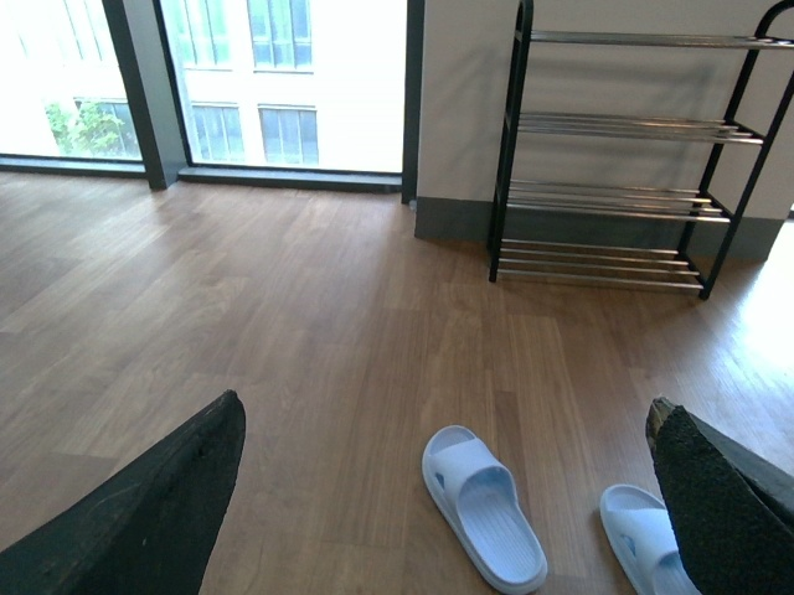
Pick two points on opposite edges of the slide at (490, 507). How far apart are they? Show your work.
Physical size ≈ 9.5 cm
Endpoints: (454, 531), (516, 491)
Size in the image = √((516 - 454)² + (531 - 491)²) = 74 px
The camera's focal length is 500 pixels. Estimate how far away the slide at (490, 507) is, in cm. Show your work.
Distance from the camera = focal length × physical size / size in the image = 500 × 9.5 / 74 = 64.2 cm
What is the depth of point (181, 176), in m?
1.753
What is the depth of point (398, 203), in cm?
152.7
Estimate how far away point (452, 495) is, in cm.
60.5
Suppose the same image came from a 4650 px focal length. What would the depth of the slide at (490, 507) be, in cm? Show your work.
Distance from the camera = focal length × physical size / size in the image = 4650 × 9.5 / 74 = 597.0 cm
